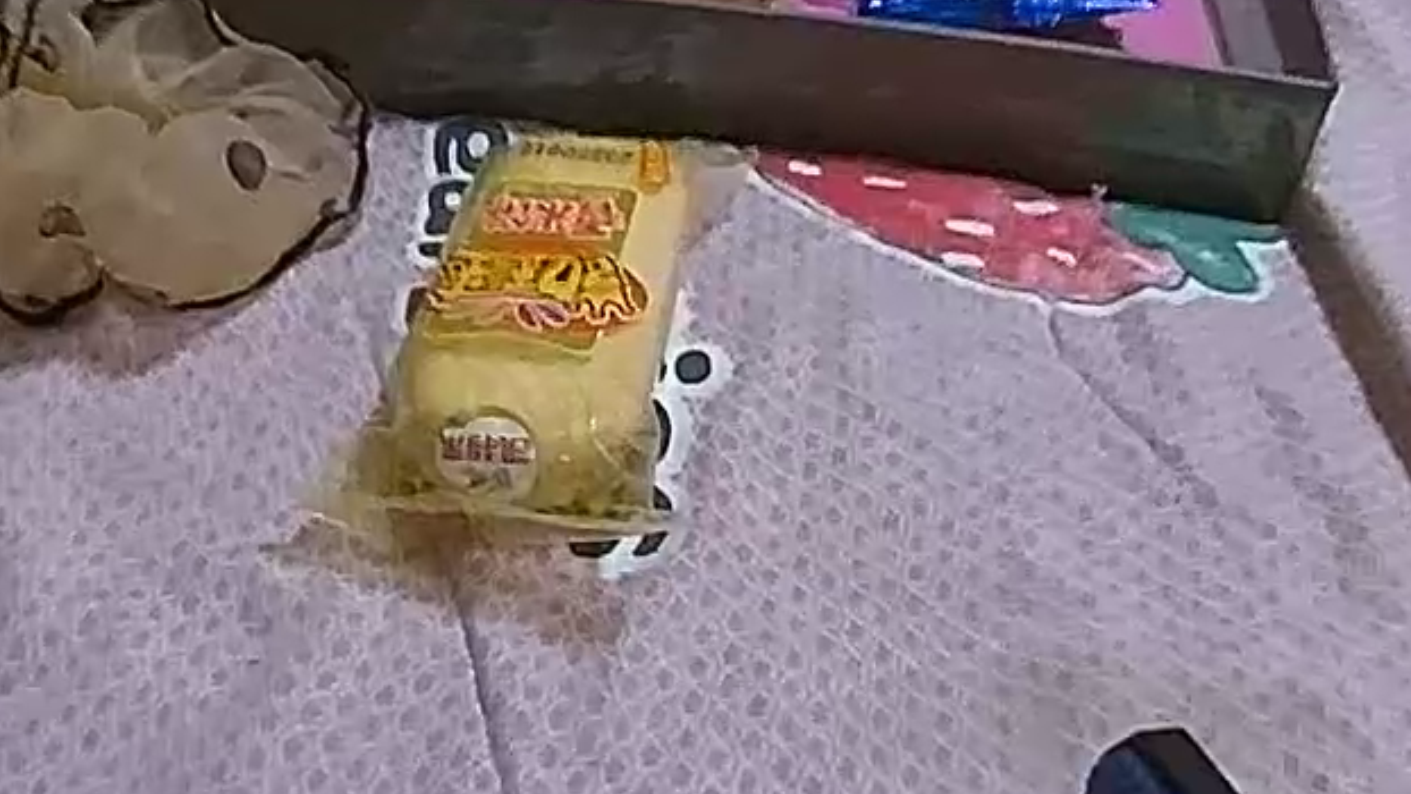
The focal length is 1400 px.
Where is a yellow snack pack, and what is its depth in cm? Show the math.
Position in the image: (531, 348)
Opposite edges: (410, 323), (670, 349)
Apparent size = √((670 − 410)² + (349 − 323)²) = 261 px
Real size ≈ 3.9 cm
Distance = focal length × real size / apparent size = 1400 × 3.9 / 261 = 20.9 cm
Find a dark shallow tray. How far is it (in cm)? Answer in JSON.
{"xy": [758, 89], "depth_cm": 28.0}
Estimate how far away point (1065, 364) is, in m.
0.234
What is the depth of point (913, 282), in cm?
25.2
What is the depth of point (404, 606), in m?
0.203
